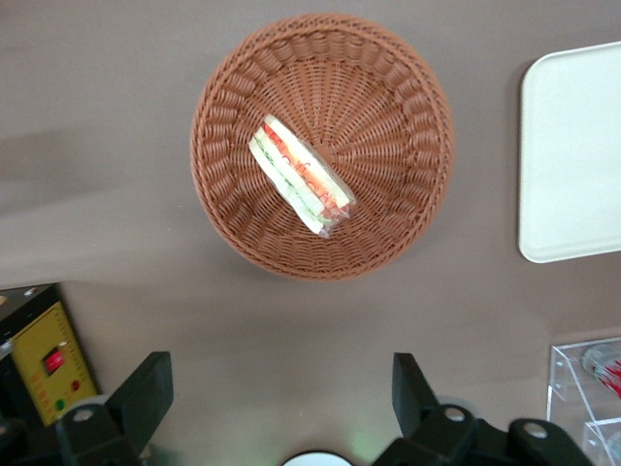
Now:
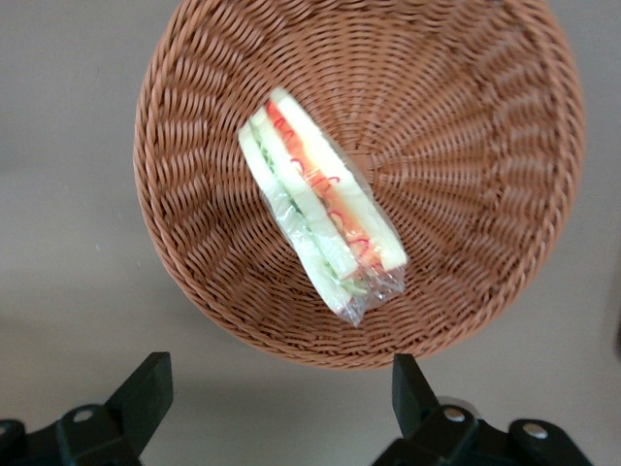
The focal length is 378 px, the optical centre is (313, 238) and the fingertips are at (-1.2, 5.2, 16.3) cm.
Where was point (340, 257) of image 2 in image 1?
[314, 204]
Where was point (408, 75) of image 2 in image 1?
[346, 93]
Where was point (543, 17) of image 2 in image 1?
[412, 56]
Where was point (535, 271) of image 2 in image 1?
[439, 202]
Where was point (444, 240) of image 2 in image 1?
[387, 191]
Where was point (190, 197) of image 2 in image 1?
[225, 187]
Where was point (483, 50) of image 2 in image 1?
[387, 73]
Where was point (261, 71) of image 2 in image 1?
[257, 104]
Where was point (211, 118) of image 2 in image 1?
[230, 137]
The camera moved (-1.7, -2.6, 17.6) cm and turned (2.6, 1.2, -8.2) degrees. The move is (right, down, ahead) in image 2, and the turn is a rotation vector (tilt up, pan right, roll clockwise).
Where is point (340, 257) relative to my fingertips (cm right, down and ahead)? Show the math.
Same point in image 1: (314, 204)
Lens distortion: small
Without the rotation = (314, 204) rotated by (-2.6, -1.2, 8.2) degrees = (310, 221)
Shift in y = 221 − 257 = -36 px
Pixels from centre = 221 − 238 = -17 px
Depth = (focal length × move down − pixels from centre × move ahead) / shift = (378 × (-2.6) − (-17) × 17.6) / (-36) = (-982.8 − (-299.2)) / (-36) = -683.6 / (-36) = 19.0 cm
Right of the camera = (x − centre x) × depth / focal length = (340 − 313) × 19.0 / 378 = 1.4 cm
Down from the camera = (y − centre y) × depth / focal length = (257 − 238) × 19.0 / 378 = 1.0 cm
From the fingertips = (right, down, depth) − fingertips = (1.4, 1.0, 19.0) − (-1.2, 5.2, 16.3) = (2.6, -4.2, 2.7) cm
Between the fingers? no
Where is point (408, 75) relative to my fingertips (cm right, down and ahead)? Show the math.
Same point in image 1: (346, 93)
Lens distortion: small
Without the rotation = (346, 93) rotated by (-2.6, -1.2, 8.2) degrees = (356, 118)
Shift in x = 356 − 408 = -52 px
Pixels from centre = 356 − 313 = 43 px
Depth = (focal length × move right − pixels from centre × move ahead) / shift = (378 × (-1.7) − 43 × 17.6) / (-52) = (-642.6 − 756.8) / (-52) = -1399.4 / (-52) = 26.9 cm
Right of the camera ≈ 6.9 cm
Down from the camera ≈ -11.7 cm
From the fingertips = (right, down, depth) − fingertips = (6.9, -11.7, 26.9) − (-1.2, 5.2, 16.3) = (8.1, -16.9, 10.6) cm
Between the fingers? no
